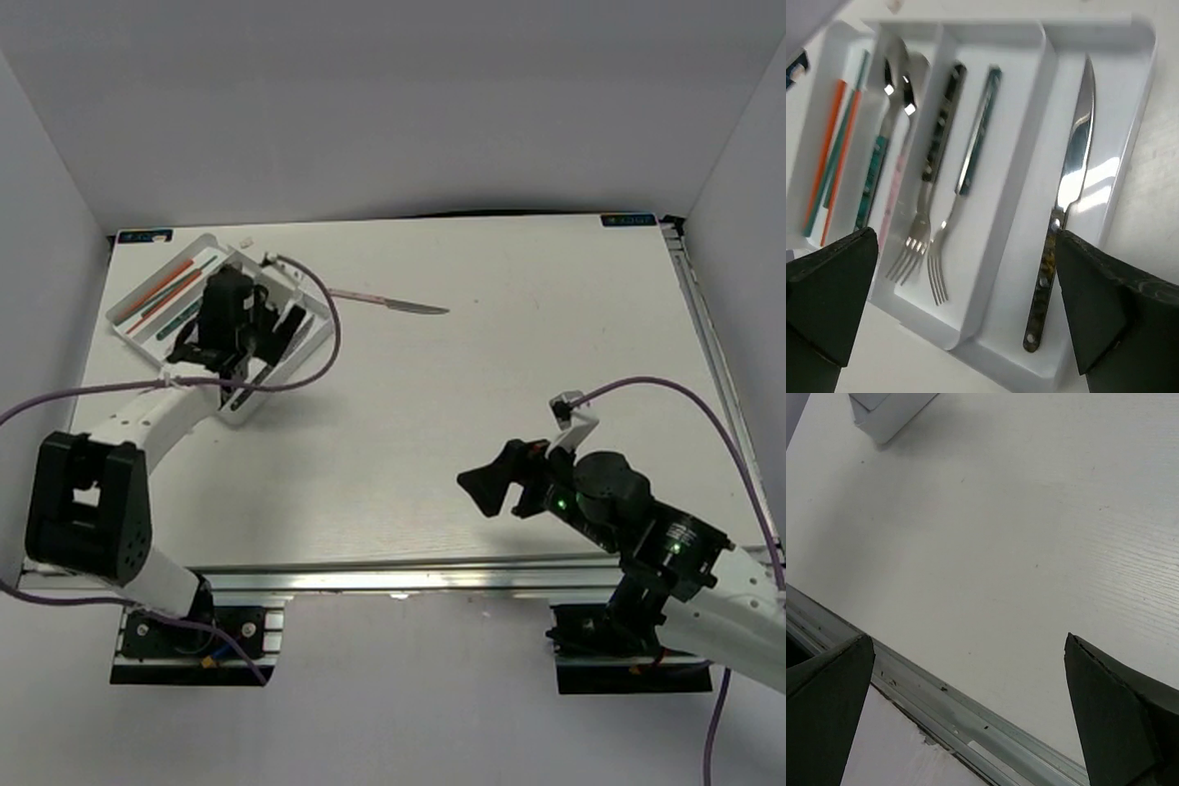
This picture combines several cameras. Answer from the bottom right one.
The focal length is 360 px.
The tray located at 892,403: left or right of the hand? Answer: left
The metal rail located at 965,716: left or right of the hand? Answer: left
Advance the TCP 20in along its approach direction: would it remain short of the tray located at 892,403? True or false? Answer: false
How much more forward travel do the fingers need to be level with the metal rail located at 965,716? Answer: 4cm
